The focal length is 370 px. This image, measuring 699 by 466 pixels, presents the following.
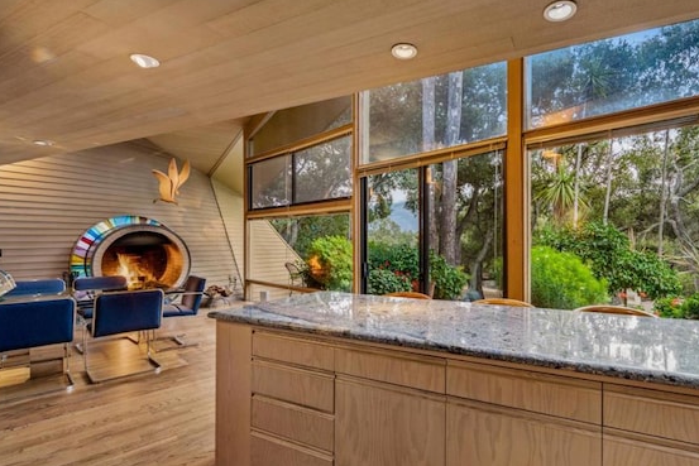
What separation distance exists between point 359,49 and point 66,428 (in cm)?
319

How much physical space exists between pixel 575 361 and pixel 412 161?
136 inches

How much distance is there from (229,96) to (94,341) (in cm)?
407

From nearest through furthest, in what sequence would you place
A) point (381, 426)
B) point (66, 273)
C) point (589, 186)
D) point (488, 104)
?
point (381, 426), point (589, 186), point (488, 104), point (66, 273)

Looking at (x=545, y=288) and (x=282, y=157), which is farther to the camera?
(x=282, y=157)

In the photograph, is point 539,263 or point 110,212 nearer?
point 539,263

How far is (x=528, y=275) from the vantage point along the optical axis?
341 centimetres

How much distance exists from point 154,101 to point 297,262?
13.2 feet

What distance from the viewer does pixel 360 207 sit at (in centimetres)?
509

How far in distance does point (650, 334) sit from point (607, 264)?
1.86 metres

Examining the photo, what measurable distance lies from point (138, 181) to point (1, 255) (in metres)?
2.34

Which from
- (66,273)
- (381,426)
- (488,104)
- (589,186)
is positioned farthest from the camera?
(66,273)

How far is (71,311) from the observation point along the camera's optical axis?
343 centimetres

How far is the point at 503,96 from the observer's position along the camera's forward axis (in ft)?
11.8

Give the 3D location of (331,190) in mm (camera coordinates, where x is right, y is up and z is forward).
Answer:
(-253, 655, 5670)

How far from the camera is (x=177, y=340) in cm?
483

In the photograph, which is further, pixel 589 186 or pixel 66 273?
pixel 66 273

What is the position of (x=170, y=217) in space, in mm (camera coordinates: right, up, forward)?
(-3610, 305, 7718)

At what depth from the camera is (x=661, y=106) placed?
9.01 ft

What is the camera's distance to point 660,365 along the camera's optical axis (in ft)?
3.58

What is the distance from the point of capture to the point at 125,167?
288 inches

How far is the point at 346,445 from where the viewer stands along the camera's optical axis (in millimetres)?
1623

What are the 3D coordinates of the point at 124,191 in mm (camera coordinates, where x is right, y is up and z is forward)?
(-4238, 789, 7273)
